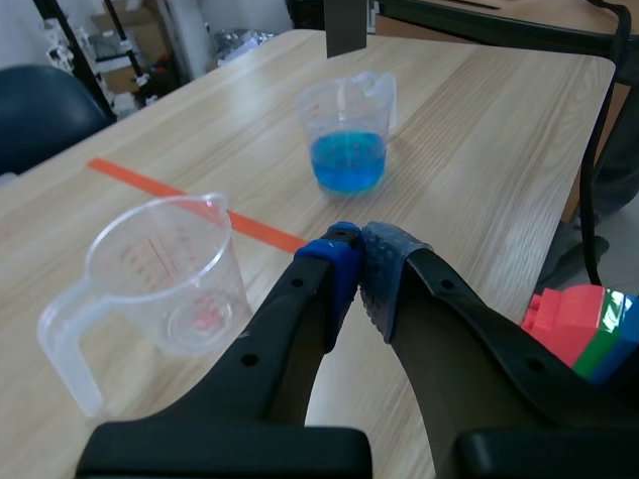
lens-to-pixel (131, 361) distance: 290 millimetres
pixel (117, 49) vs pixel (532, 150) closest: pixel (532, 150)
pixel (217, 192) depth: 437 millimetres
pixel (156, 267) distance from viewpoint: 297 millimetres
